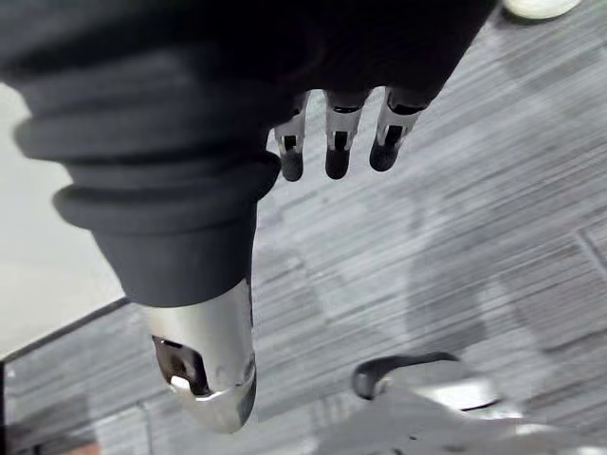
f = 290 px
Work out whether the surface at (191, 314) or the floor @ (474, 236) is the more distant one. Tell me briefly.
The floor @ (474, 236).

